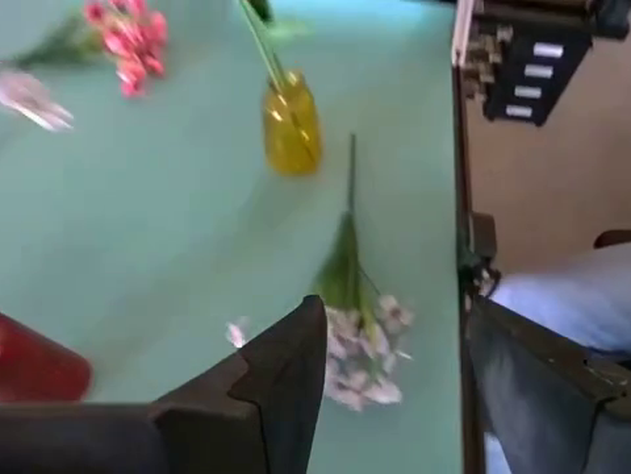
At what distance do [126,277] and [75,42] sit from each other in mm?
368

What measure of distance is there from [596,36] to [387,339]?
600mm

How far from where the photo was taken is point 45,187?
19.23 inches

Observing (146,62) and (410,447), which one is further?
(146,62)

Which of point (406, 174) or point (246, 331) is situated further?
point (406, 174)

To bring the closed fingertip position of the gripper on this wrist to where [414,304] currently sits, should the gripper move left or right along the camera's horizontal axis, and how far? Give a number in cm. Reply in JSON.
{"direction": "right", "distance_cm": 7.5}

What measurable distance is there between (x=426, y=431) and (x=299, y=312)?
1.010 feet

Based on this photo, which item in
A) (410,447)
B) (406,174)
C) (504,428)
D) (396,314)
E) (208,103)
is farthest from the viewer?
(208,103)

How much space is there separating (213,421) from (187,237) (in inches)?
16.80

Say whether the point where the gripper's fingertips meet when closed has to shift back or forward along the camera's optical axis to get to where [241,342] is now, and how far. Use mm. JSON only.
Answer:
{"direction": "forward", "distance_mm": 256}

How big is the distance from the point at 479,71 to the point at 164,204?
570mm

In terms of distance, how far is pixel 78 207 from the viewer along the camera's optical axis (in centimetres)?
47.5

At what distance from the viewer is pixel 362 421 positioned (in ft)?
1.163

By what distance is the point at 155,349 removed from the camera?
39.6 centimetres

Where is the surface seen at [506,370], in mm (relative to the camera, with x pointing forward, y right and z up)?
(80, 38, -26)

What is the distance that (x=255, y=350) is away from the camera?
76 millimetres

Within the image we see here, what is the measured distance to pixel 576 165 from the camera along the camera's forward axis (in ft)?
4.941

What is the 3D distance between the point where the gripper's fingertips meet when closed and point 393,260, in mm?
331

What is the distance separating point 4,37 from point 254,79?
337 mm

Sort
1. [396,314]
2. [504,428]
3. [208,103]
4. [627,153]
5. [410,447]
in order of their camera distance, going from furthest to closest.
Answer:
[627,153] → [208,103] → [396,314] → [410,447] → [504,428]

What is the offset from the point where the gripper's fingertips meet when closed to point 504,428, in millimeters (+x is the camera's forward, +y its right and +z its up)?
(-25, 16, -19)

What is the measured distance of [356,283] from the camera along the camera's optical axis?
404mm

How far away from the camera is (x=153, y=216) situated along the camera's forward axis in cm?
46.8

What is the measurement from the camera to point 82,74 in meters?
0.576

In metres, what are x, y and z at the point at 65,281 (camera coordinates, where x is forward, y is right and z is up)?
(0.432, -0.238, -0.042)

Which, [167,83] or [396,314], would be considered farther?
[167,83]

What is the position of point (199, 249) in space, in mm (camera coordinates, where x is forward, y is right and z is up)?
(446, -116, -13)
